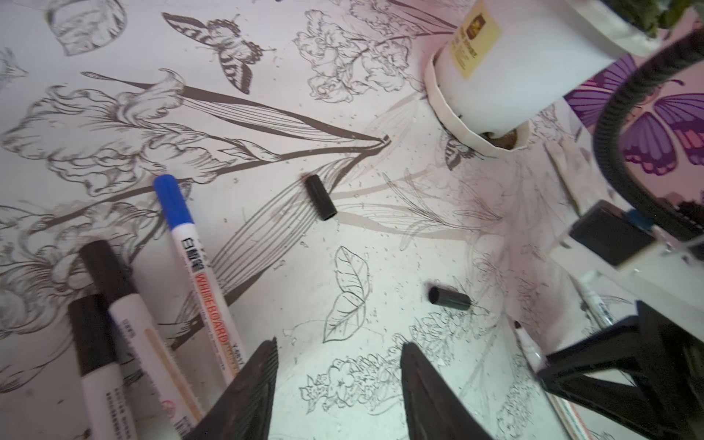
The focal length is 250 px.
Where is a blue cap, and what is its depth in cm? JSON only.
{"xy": [177, 214], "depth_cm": 15.3}
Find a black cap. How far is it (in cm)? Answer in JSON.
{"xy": [91, 338], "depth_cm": 12.1}
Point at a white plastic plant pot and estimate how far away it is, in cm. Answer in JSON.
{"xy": [524, 49], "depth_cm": 22.8}
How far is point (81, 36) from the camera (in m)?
0.184
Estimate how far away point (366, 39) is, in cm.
31.2
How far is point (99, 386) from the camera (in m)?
0.116
